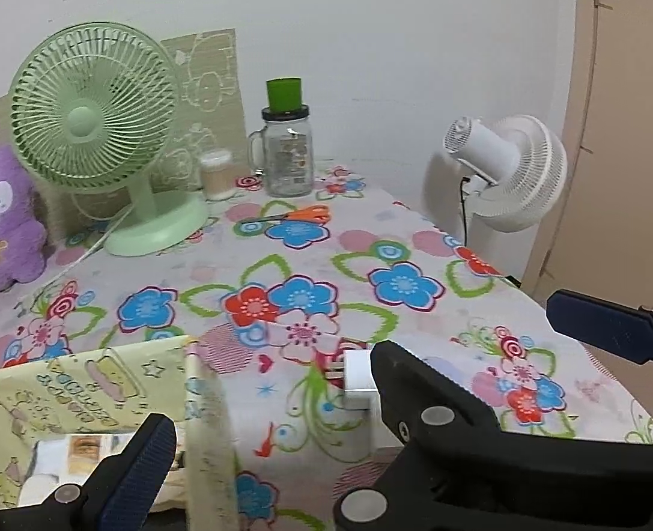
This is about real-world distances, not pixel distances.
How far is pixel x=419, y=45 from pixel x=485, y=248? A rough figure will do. 748 mm
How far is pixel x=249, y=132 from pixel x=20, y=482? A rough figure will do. 620 mm
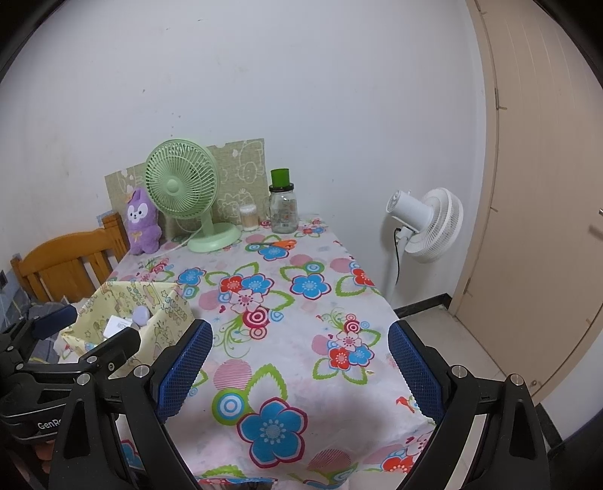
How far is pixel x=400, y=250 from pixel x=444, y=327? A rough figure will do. 774 mm
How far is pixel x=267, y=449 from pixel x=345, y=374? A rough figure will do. 145 mm
